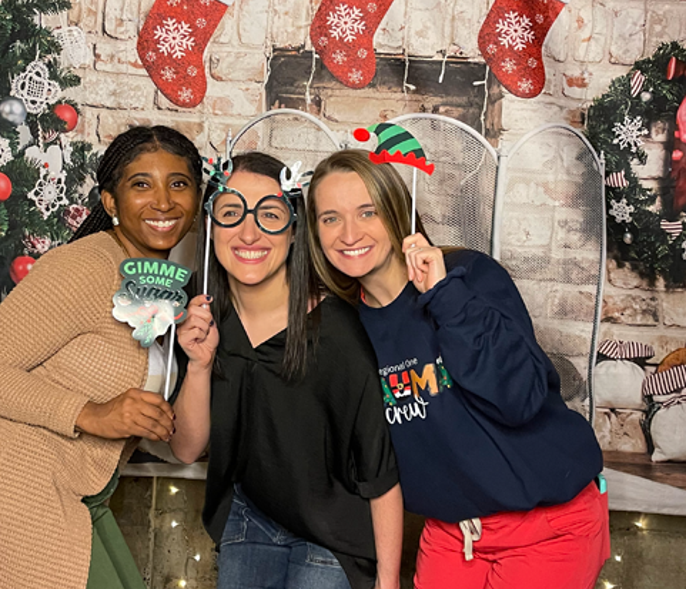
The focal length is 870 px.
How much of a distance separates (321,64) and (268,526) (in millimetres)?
1412

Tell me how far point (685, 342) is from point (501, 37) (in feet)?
3.70

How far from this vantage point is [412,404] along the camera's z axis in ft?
6.69

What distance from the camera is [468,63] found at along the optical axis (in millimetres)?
2724

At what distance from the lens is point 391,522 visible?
6.79 ft

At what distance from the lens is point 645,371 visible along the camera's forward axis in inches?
113

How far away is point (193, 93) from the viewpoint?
2.69 m

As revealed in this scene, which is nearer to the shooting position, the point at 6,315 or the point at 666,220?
the point at 6,315

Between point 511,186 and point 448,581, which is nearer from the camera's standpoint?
point 448,581

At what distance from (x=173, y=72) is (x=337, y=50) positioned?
0.52m

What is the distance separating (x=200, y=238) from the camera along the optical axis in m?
2.18

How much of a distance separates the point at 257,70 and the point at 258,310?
3.12ft

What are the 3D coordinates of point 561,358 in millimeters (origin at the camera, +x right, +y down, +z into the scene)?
(693, 204, 2860)

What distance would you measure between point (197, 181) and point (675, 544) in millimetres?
2031

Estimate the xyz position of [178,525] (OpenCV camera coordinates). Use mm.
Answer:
(-574, 806, 3008)

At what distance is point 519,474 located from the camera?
6.51ft

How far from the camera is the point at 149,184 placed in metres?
2.16

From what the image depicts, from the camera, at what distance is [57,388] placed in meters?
1.96

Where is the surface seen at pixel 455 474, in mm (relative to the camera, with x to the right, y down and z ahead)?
(252, 406, 2009)

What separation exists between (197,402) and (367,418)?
424 millimetres

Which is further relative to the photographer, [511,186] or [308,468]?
[511,186]
